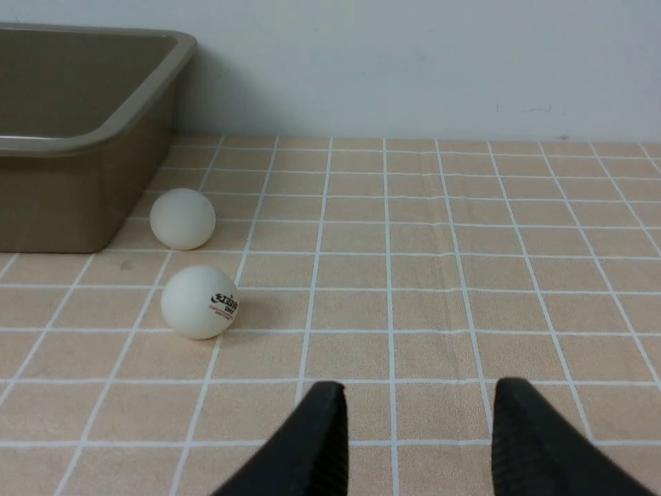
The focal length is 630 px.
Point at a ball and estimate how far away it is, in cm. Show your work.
Pixel: (182, 213)
Opposite edges: (150, 219), (215, 219)
Apparent size = 215 - 150 = 65 px
Physical size: about 4.0 cm
Depth = focal length * physical size / apparent size = 630 * 4.0 / 65 = 38.8 cm
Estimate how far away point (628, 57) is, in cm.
55.5
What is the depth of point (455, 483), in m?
0.28
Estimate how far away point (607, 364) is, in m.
0.35
